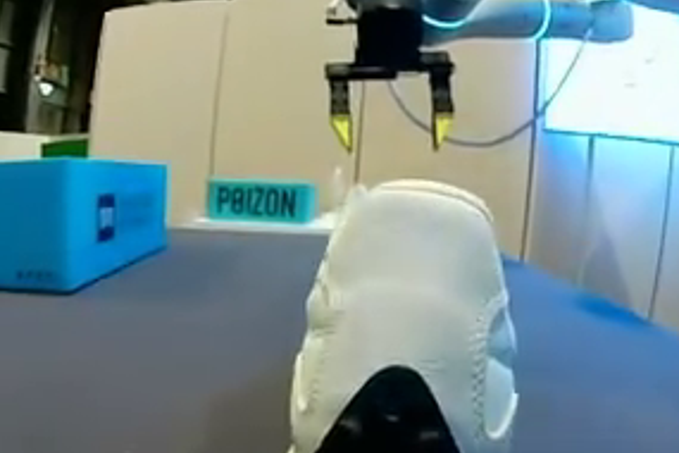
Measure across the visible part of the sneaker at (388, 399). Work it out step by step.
Actual size ≈ 6.4 cm
Edges: (291, 399), (515, 399)
Size in the image = 515 - 291 = 224 px
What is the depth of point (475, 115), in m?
2.17
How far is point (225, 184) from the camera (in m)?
1.81
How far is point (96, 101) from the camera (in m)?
2.32
